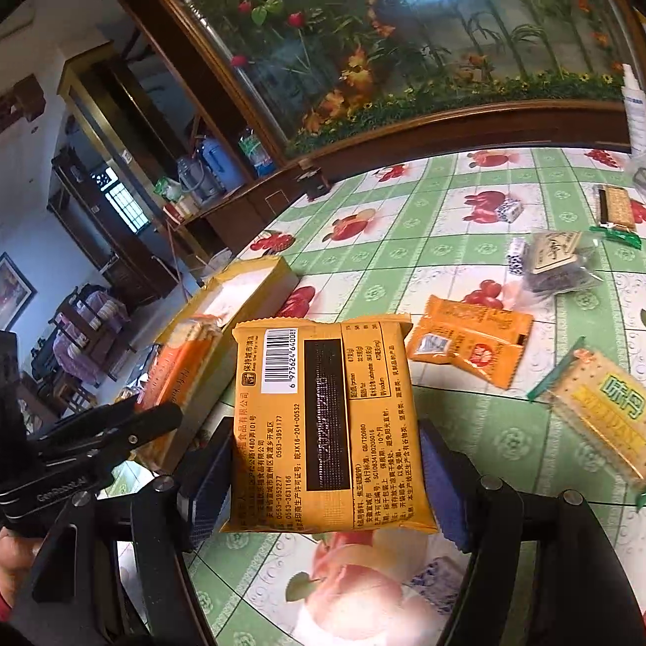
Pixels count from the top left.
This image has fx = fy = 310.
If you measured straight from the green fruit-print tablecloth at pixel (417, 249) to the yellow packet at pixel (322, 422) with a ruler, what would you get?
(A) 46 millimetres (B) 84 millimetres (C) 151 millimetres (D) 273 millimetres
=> (D)
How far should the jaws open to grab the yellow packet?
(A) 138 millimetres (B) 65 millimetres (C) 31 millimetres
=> (B)
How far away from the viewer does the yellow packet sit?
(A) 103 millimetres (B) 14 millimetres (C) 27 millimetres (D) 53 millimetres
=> (A)
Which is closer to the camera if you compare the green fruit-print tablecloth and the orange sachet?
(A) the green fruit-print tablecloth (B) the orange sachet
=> (B)
